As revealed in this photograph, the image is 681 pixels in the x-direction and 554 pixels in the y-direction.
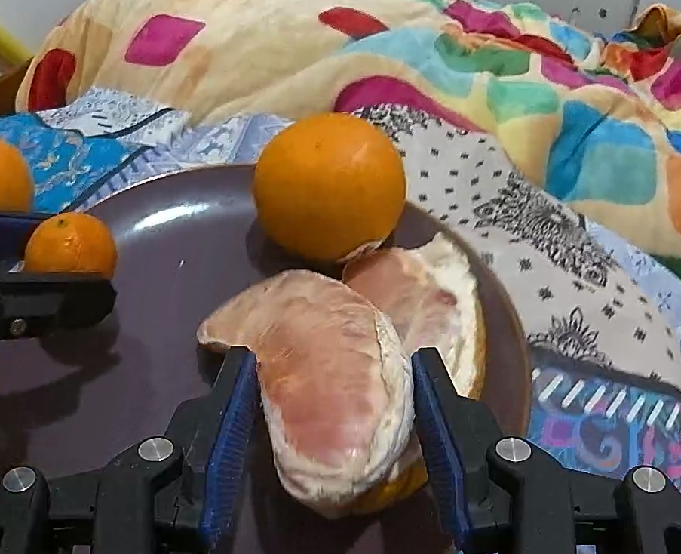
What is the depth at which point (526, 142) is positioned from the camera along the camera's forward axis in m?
0.390

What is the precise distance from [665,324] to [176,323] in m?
0.232

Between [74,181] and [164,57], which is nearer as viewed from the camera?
[74,181]

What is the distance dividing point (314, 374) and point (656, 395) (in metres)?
0.152

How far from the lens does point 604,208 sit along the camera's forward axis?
1.214 ft

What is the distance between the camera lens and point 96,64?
52.4 centimetres

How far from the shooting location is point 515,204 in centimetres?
27.0

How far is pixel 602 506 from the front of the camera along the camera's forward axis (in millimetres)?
67

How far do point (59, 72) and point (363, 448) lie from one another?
0.680 metres

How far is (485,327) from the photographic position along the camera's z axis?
16.2 cm

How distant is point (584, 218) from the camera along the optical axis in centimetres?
35.4

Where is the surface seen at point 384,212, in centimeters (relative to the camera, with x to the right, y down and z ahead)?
(1.7, -2.5, 17.8)

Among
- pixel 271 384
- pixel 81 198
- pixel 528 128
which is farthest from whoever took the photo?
pixel 528 128

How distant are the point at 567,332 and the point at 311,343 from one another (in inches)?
4.78

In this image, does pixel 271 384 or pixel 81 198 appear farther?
pixel 81 198

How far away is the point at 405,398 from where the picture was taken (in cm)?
10.4

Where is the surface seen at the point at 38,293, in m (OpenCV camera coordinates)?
(-0.085, 0.006, 0.112)
